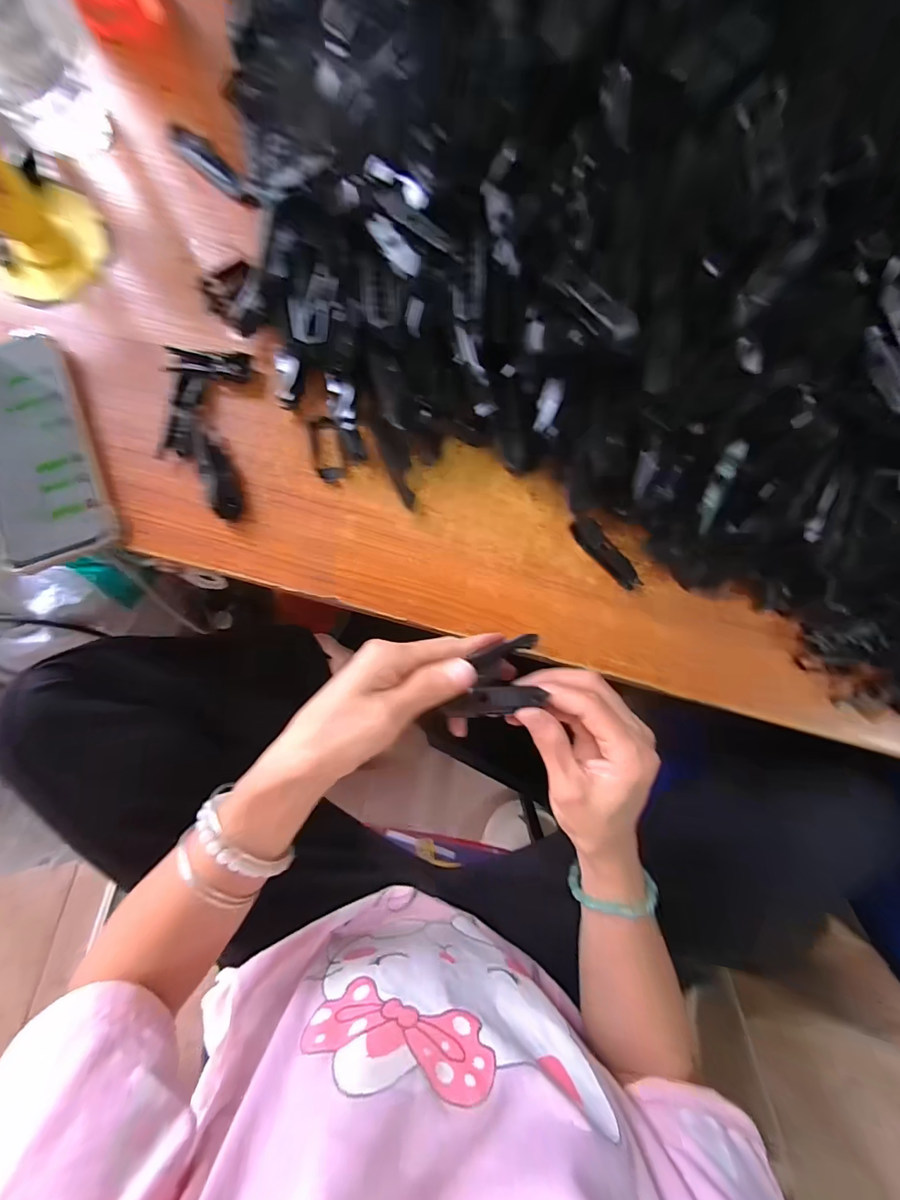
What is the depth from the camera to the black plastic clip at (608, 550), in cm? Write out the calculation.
Opposite edges: (574, 518), (636, 589)
Real size across the line of sight ≈ 6.9 cm
Apparent size = sqrt((636 - 574)^2 + (589 - 518)^2) = 94 px
Focal length ≈ 450 px
Depth = focal length * real size / apparent size = 450 * 6.9 / 94 = 33.0 cm
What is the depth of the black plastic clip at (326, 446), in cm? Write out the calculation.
Opposite edges: (318, 416), (334, 485)
Real size across the line of sight ≈ 5.2 cm
Apparent size = sqrt((334 - 318)^2 + (485 - 416)^2) = 71 px
Depth = focal length * real size / apparent size = 450 * 5.2 / 71 = 33.0 cm
